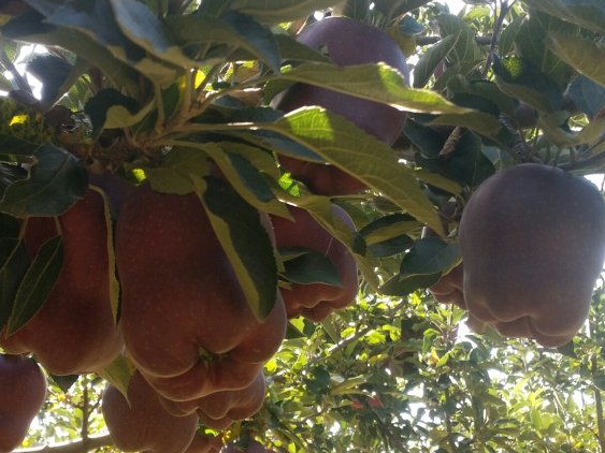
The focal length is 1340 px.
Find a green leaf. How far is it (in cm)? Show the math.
Location: (386, 91)
Opposite edges: (285, 69), (495, 121)
Apparent size = √((495 − 285)² + (121 − 69)²) = 216 px
True size ≈ 11.1 cm
Depth = focal length × true size / apparent size = 1340 × 11.1 / 216 = 68.9 cm
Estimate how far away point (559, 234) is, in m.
0.772
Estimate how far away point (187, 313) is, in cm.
71.8
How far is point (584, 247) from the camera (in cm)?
77.7
